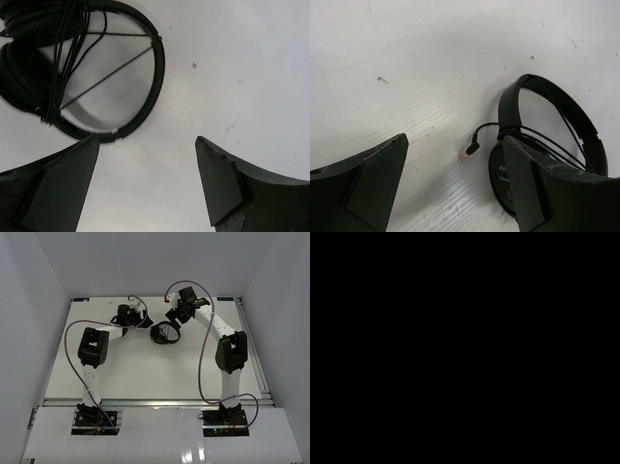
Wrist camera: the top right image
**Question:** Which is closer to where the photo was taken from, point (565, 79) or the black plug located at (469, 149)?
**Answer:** black plug located at (469, 149)

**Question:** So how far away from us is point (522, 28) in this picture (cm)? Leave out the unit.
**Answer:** 27.9

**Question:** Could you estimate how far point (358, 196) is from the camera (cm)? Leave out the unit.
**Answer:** 8.4

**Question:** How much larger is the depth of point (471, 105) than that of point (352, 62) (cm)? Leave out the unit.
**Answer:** 4.1

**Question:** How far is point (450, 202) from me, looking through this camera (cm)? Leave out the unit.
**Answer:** 18.2

